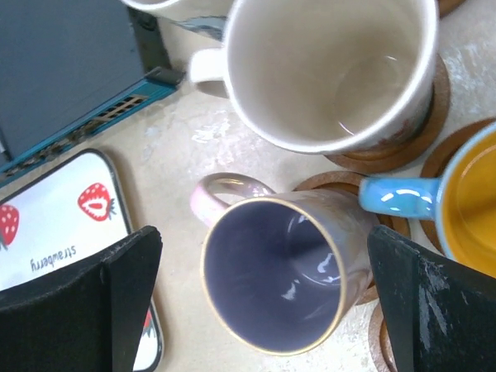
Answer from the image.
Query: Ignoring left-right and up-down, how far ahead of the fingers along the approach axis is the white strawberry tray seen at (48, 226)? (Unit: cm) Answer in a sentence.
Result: In the gripper's forward direction, the gap from the tips to the white strawberry tray seen at (48, 226) measures 18.6 cm.
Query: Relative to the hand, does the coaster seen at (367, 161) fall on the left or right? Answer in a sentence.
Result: With the gripper as reference, the coaster seen at (367, 161) sits to the right.
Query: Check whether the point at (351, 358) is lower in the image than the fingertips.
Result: Yes.
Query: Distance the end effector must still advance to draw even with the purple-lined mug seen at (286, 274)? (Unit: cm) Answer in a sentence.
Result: Ignoring sideways offset, the purple-lined mug seen at (286, 274) is ahead of the fingertips along the gripper's pointing direction by 4.9 cm.
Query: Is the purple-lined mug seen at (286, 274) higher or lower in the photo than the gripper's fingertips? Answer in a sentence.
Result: In the photo, the purple-lined mug seen at (286, 274) appears lower than the gripper's fingertips.
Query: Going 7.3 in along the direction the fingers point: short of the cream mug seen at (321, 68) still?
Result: no
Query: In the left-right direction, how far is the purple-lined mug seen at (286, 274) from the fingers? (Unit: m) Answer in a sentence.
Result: The sideways correction needed to align the end effector with the purple-lined mug seen at (286, 274) is 0.016 m to the right.
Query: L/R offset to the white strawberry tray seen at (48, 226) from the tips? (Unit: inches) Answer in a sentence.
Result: The lateral shift required before the jaws line up with the white strawberry tray seen at (48, 226) is 11.6 in to the left.
